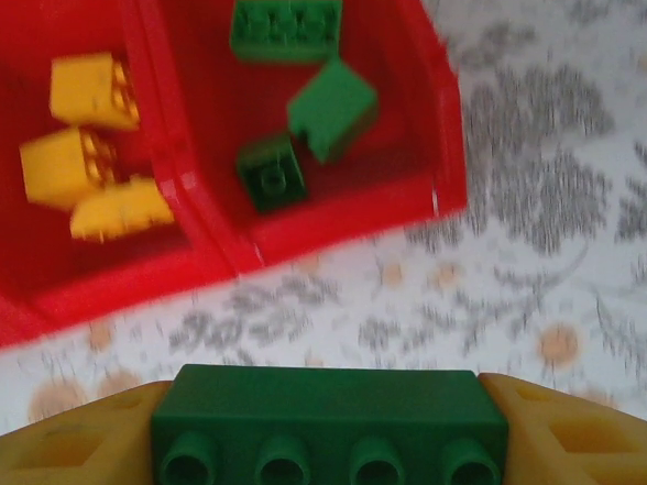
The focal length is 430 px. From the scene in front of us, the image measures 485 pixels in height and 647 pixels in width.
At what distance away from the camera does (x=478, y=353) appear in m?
0.229

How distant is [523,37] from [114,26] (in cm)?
24.1

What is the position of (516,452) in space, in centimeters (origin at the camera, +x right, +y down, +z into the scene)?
(3.3, 3.6, 7.3)

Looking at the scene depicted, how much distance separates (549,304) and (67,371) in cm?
28.4

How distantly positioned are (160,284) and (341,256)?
0.099 m

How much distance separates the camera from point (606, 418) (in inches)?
2.82

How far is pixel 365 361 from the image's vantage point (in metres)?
0.237

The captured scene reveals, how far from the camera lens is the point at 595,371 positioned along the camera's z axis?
0.721 feet

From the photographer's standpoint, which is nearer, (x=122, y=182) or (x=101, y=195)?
(x=101, y=195)

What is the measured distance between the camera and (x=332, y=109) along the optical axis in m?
0.222

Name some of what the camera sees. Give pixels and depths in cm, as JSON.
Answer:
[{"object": "green brick", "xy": [328, 409], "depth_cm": 7.5}]

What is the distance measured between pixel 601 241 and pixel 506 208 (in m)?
0.051

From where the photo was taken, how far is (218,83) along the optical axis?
0.257m

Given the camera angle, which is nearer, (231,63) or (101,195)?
(101,195)

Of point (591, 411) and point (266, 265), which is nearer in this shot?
point (591, 411)

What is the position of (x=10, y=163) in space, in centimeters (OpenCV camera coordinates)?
(-17.7, -4.5, 23.8)

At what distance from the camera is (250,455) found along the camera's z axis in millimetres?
73

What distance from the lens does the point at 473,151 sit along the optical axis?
24.2cm
